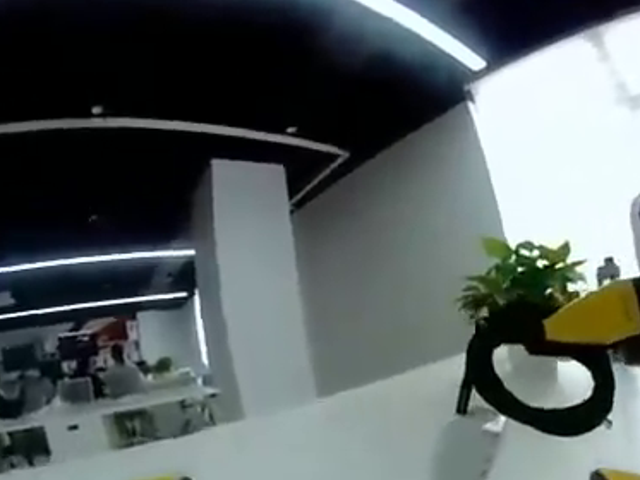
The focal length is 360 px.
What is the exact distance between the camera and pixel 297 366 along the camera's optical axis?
116.45 inches

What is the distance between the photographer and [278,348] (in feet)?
9.616

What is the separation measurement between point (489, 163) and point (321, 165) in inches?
69.62

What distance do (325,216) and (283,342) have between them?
1.485 m

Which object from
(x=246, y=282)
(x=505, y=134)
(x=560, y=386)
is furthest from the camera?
(x=246, y=282)

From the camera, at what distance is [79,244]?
4027 mm

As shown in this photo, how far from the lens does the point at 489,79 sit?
2.377 meters

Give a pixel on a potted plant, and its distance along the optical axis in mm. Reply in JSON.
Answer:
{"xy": [522, 283], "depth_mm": 789}

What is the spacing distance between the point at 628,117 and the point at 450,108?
1.405 m

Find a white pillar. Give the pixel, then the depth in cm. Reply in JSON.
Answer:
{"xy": [244, 283], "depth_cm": 296.1}

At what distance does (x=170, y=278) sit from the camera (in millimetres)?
5084

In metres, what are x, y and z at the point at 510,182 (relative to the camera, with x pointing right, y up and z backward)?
(1.287, 0.447, -2.253)

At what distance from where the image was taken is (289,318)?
3.069 meters

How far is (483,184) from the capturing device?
2418mm

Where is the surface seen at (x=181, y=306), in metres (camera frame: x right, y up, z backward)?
(-2.061, -0.877, -4.998)

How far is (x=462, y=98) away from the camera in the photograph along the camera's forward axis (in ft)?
8.465

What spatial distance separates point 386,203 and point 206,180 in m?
1.647

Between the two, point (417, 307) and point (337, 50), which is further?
point (417, 307)

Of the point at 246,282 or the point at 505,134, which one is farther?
the point at 246,282
